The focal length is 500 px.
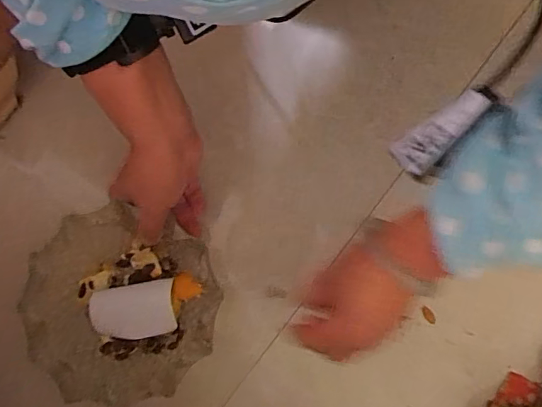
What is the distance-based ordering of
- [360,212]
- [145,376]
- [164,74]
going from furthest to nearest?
1. [360,212]
2. [145,376]
3. [164,74]

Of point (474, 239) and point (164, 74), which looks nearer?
point (474, 239)

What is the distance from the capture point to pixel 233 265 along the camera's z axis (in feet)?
1.54

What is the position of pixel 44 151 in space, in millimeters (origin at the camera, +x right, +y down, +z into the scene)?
(-242, -56, 538)

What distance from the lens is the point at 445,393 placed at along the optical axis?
1.502 feet

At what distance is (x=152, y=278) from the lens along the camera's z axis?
0.47 meters

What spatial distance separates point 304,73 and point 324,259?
191 millimetres

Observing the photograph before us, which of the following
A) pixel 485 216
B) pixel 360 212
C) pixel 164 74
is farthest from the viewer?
pixel 360 212

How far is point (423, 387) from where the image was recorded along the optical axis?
0.46 metres

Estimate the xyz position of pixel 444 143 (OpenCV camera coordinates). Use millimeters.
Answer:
(107, -37, 311)

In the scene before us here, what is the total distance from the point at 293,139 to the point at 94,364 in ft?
0.92

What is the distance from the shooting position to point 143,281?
1.542 feet

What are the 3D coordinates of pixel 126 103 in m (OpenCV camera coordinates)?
(-0.104, -0.072, 0.361)

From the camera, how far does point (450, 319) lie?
0.47 m

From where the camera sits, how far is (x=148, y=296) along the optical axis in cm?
46.2

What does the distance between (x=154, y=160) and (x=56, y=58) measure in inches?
4.00

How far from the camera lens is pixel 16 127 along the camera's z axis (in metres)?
0.52

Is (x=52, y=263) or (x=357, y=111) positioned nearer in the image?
(x=52, y=263)

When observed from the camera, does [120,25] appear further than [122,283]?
No

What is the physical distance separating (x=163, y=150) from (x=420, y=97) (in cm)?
27.0

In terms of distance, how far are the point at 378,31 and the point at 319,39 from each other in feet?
0.20

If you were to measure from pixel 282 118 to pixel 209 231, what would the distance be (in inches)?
5.43

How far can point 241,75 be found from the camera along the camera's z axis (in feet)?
1.69
